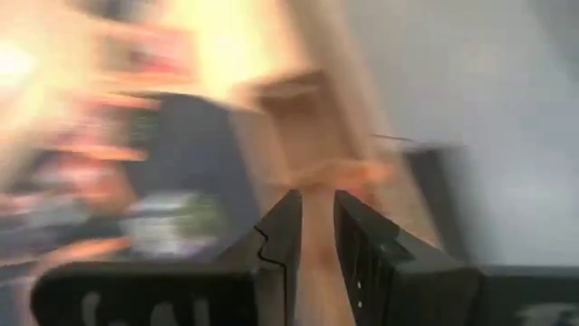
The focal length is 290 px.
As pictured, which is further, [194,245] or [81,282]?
[194,245]

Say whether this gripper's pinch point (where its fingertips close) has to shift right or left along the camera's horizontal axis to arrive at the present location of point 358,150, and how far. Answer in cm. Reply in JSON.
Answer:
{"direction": "right", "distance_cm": 5.6}

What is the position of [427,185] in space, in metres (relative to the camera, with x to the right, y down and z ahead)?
(0.135, 0.021, 0.282)

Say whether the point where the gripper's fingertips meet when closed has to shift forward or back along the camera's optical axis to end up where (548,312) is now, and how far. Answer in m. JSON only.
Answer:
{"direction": "back", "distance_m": 0.073}

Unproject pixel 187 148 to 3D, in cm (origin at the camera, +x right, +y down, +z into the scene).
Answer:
(-9.8, -1.5, 28.4)

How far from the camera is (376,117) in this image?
0.29 metres

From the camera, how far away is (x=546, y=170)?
0.928 ft

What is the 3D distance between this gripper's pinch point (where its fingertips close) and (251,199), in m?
0.17

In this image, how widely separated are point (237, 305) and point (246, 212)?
0.24 metres

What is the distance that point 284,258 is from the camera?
61 mm

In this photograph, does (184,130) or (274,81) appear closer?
(274,81)

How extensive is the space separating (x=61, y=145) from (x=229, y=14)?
8.55 inches

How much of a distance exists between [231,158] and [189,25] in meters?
0.15

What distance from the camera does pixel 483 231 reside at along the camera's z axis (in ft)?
0.89

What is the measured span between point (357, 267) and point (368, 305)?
10mm

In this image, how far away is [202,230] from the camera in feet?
0.88

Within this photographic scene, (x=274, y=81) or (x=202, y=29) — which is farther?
(x=202, y=29)

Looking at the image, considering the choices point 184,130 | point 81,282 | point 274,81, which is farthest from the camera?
point 184,130

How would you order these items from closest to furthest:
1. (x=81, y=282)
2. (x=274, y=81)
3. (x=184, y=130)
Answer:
(x=81, y=282) → (x=274, y=81) → (x=184, y=130)

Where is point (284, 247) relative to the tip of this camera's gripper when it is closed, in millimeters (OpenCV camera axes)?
(-11, 0, -44)

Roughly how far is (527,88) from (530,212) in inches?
5.09

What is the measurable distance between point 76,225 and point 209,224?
124 mm

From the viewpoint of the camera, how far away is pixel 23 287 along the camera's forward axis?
25.9cm

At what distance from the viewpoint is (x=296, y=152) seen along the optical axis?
0.910 feet

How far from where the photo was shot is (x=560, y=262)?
266 millimetres

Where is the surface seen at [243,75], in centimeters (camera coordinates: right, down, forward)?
(-4.6, -9.0, 30.0)

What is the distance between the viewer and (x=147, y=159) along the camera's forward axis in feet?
0.92
